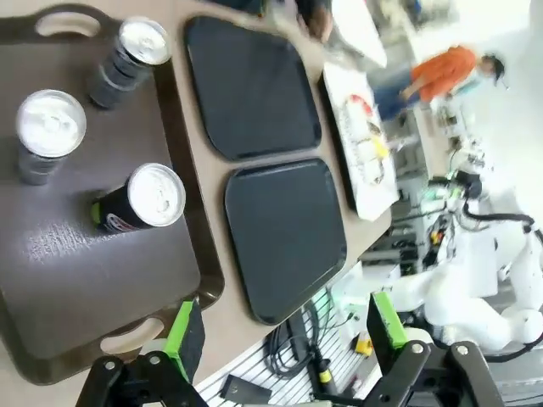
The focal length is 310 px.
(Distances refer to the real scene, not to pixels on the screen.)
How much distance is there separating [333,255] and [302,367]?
0.365 meters

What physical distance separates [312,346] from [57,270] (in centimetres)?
74.2

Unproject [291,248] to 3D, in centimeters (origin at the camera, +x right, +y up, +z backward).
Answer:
(2.6, -5.3, -56.7)

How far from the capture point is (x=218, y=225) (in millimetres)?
438

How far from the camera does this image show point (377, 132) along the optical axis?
86.9 centimetres

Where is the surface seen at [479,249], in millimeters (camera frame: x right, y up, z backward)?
(1806, -270, -2322)

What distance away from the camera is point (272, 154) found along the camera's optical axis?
553mm

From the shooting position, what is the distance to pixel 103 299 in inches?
11.54

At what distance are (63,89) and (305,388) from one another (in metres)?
0.917

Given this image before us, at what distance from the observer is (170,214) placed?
24.4 centimetres

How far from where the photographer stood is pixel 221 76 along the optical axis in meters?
0.462

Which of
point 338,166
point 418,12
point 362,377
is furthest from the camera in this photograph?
point 418,12

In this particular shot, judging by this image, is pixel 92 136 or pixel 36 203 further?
pixel 92 136

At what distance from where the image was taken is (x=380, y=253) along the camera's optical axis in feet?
8.890

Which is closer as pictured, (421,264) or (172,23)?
(172,23)

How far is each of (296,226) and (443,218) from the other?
2.518m

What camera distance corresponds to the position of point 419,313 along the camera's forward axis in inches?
33.86

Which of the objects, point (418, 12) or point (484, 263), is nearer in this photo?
point (484, 263)

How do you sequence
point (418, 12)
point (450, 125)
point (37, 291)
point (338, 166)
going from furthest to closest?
point (418, 12) > point (450, 125) > point (338, 166) > point (37, 291)

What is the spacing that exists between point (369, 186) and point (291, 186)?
30.9 centimetres

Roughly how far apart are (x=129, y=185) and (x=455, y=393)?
0.237m

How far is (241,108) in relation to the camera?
1.621 feet

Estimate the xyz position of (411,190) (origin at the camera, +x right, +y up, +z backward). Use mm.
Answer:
(1134, 248, -2430)
